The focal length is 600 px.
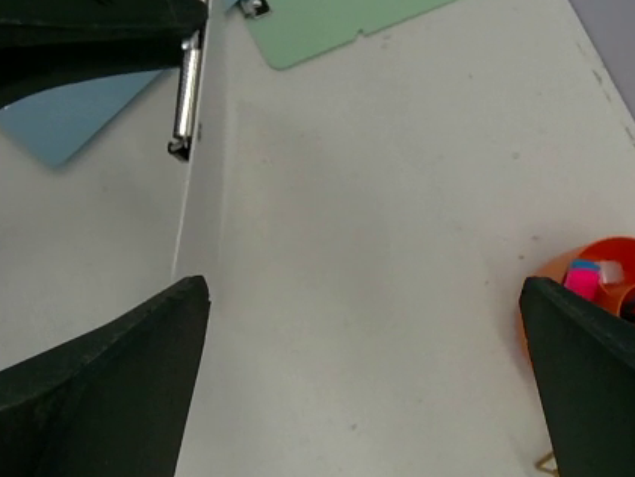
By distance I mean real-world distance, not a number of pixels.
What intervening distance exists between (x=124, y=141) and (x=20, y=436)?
51.2 centimetres

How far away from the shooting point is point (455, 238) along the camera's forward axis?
1.903 feet

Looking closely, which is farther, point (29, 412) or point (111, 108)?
point (111, 108)

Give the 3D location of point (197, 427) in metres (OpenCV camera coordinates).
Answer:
(-0.099, 0.156, 0.516)

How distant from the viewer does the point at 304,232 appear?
1.838ft

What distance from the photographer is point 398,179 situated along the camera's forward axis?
584 millimetres

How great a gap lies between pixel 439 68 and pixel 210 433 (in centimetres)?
41.7

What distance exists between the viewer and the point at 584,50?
0.645m

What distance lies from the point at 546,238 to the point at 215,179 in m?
0.335

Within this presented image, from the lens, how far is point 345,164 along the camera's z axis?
0.579 m

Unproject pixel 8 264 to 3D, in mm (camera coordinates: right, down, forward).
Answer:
(-257, 21, 520)

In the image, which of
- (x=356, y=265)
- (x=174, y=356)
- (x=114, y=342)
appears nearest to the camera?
(x=114, y=342)

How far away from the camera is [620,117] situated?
0.635 meters

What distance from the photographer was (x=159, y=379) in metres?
0.118

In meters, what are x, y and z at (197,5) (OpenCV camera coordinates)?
(-0.048, -0.093, 0.237)

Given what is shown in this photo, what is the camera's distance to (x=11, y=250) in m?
0.523

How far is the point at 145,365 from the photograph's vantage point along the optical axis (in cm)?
11.1

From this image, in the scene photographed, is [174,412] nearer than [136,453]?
No

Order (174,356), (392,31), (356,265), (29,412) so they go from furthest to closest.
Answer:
(392,31) → (356,265) → (174,356) → (29,412)

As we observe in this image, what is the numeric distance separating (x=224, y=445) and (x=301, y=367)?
89 millimetres

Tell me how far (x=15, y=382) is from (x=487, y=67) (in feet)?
2.019

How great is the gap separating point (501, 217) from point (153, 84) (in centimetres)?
36.4

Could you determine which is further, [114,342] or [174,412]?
[174,412]
